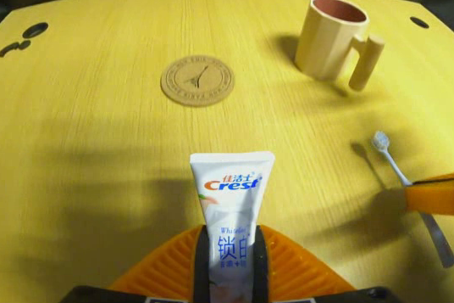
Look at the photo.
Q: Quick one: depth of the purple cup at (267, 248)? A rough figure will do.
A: No purple cup in view
Q: How much distance separates the camera from the toothpaste tube? A rough figure will do.
A: 0.13 meters
Q: At which pixel can you see a beige cup, and how far away, in m?
A: (329, 40), 0.29 meters
Q: What's the actual width across the round coaster? A rough figure will do.
A: 0.09 meters
